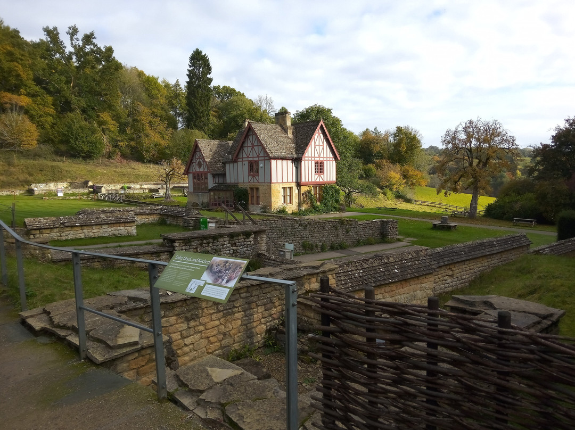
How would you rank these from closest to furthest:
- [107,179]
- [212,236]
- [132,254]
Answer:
[132,254] < [212,236] < [107,179]

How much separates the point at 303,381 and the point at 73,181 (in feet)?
158

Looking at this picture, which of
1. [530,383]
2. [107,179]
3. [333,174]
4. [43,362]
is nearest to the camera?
[530,383]

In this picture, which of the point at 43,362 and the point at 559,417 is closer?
the point at 559,417

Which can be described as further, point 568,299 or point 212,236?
point 212,236

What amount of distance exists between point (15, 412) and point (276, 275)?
5.73 metres

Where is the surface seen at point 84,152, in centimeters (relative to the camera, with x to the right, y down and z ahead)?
(-3141, -967, 5375)

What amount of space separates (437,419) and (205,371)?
268cm

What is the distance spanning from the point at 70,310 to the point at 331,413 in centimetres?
466

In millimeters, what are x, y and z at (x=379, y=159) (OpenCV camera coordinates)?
(16292, -9719, 61312)

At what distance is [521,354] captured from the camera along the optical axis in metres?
2.21

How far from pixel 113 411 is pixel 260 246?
12.7m

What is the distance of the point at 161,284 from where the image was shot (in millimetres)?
3250

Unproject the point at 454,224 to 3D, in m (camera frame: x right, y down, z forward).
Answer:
(12.46, 0.73, 25.86)

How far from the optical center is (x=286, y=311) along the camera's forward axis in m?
2.58

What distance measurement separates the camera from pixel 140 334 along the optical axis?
4863mm

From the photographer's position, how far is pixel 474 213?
34.2m

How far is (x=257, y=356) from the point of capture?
7.57 metres

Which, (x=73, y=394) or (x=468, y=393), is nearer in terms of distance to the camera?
(x=468, y=393)

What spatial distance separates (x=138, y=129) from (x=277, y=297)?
61380 mm

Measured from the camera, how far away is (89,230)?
629 inches

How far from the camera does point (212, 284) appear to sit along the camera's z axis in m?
2.97

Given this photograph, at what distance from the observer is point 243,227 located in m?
15.6
